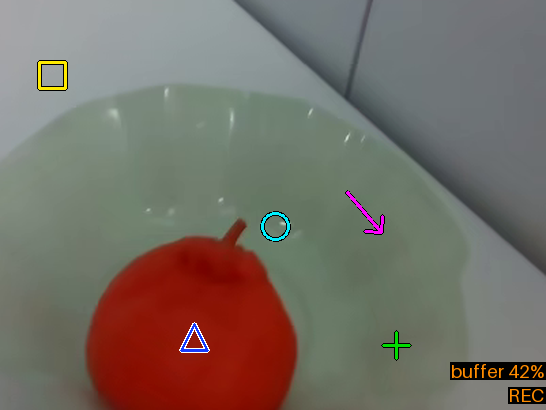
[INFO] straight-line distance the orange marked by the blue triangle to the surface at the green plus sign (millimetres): 99
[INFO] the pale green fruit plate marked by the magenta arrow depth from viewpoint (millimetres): 392
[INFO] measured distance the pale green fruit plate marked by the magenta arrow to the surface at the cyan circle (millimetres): 59
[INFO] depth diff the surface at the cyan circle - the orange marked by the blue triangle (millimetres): 116
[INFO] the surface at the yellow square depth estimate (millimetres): 499
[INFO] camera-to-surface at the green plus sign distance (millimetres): 359
